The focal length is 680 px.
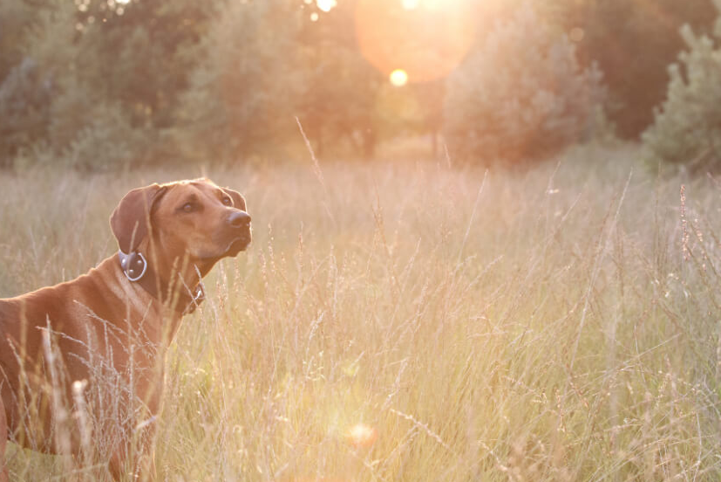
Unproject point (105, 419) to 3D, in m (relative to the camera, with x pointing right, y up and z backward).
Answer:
(-1.01, -0.71, -2.70)

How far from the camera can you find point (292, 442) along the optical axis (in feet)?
7.55

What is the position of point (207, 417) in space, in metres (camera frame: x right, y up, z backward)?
(-0.66, -0.76, -2.93)

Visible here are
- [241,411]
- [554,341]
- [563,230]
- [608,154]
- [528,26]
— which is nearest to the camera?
[241,411]

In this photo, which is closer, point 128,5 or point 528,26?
point 528,26

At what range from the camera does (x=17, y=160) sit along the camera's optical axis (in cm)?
1670

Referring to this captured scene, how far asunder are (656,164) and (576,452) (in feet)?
35.0

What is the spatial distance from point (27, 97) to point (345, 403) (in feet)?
65.8

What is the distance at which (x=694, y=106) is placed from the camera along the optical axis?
459 inches

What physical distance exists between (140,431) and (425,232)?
117 inches

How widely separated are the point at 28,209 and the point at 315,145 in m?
15.9

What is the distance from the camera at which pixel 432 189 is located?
648 cm

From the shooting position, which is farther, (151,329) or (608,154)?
(608,154)

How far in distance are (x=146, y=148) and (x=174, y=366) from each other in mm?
17685

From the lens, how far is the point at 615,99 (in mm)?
27983

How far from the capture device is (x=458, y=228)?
5.07 metres

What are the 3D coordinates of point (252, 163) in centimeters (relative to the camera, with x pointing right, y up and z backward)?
(-271, 194, -1691)

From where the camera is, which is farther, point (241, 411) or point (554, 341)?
point (554, 341)

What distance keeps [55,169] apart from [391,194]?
884 cm

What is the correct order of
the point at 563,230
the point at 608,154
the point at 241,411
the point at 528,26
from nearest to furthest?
the point at 241,411
the point at 563,230
the point at 528,26
the point at 608,154

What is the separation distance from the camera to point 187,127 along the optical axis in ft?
59.3

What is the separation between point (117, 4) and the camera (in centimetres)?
2373

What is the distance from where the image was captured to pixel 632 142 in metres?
26.8
